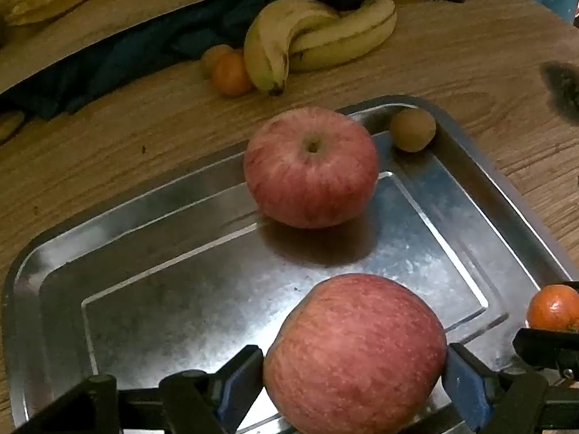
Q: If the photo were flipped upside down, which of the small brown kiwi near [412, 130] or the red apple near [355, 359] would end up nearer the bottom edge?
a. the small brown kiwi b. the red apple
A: a. the small brown kiwi
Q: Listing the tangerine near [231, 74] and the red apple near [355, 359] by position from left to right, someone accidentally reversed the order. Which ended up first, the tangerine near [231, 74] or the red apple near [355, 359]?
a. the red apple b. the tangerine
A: a. the red apple
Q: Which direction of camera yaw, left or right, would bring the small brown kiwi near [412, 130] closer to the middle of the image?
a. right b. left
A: a. right
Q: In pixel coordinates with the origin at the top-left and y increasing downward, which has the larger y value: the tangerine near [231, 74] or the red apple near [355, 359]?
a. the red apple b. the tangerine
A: a. the red apple
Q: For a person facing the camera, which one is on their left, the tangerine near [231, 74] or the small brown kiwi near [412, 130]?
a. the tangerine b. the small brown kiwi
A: b. the small brown kiwi
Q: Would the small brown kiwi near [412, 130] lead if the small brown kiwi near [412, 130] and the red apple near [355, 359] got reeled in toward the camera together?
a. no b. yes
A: a. no
